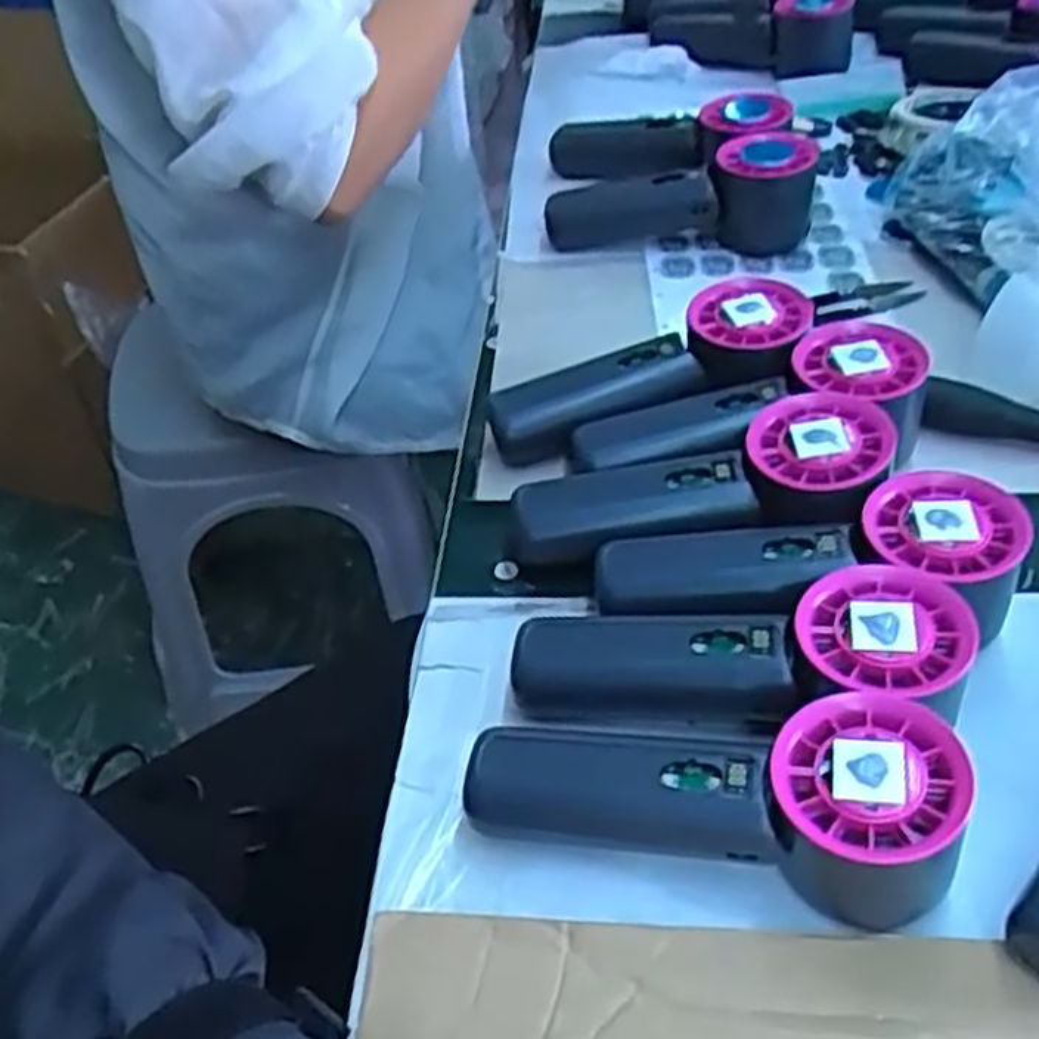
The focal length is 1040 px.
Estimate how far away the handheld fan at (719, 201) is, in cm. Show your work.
Opposite edges: (547, 200), (812, 200)
True size ≈ 15.9 cm
Apparent size = 812 − 547 = 265 px
Depth = focal length × true size / apparent size = 1040 × 15.9 / 265 = 62.4 cm
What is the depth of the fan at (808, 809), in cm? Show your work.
Opposite edges: (484, 731), (961, 858)
True size ≈ 15.8 cm
Apparent size = √((961 − 484)² + (858 − 731)²) = 494 px
Depth = focal length × true size / apparent size = 1040 × 15.8 / 494 = 33.3 cm
